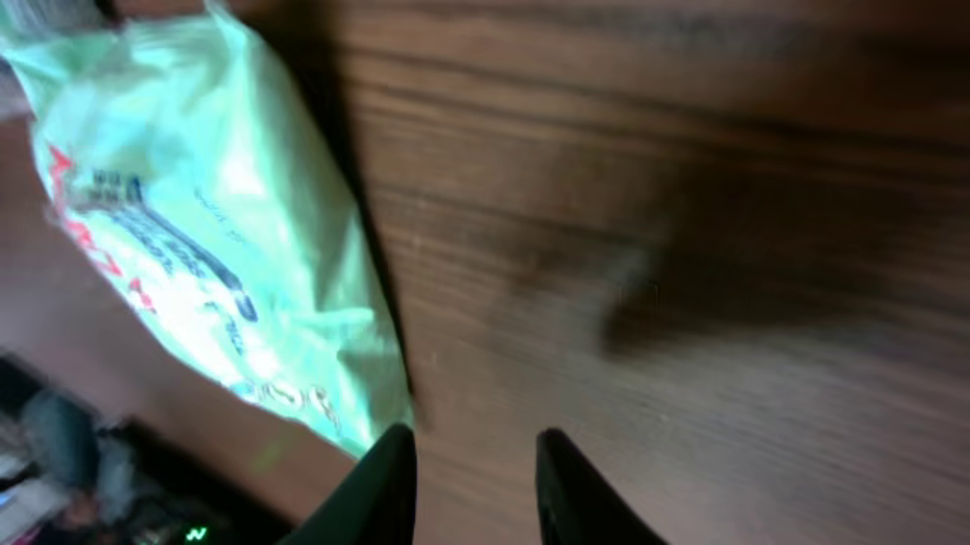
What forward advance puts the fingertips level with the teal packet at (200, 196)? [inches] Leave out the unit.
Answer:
0.7
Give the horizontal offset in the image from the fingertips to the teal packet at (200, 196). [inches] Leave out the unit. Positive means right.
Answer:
-2.1
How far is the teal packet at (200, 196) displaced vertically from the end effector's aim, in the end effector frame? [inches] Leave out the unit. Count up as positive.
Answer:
1.8
